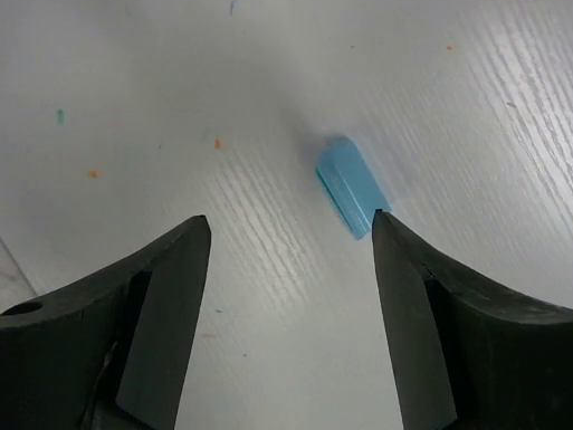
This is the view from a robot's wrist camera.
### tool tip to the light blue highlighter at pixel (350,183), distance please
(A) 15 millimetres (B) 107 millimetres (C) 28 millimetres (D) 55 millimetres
D

